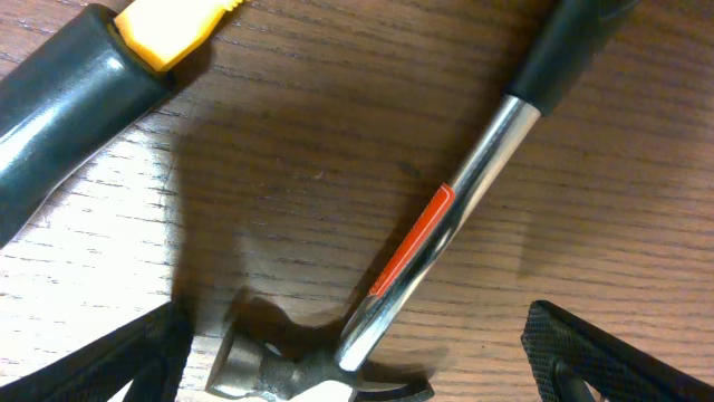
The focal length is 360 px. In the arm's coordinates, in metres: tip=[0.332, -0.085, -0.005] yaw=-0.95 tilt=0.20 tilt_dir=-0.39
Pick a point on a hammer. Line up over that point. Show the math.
Hammer: at (251, 372)
Where the gripper would land: (352, 332)
Offset right in the image ≈ -0.026 m
Offset up in the image ≈ -0.009 m
Image right, in the arm's axes = (cos(yaw), sin(yaw)) = (cos(-0.95), sin(-0.95)) = (0.582, -0.813)
Image up, in the arm's axes = (-sin(yaw), cos(yaw)) = (0.813, 0.582)
Move = offset right × image right + offset up × image up = -0.026 × (0.582, -0.813) + (-0.009) × (0.813, 0.582) = (-0.022, 0.016) m
New position = tip + move = (0.332, -0.085) + (-0.022, 0.016) = (0.310, -0.069) m
Distance to move = √((-0.022)² + 0.016²) = 0.027 m
Lined up to begin with (within 0.02 m)? 0.027 ≥ 0.02, so no
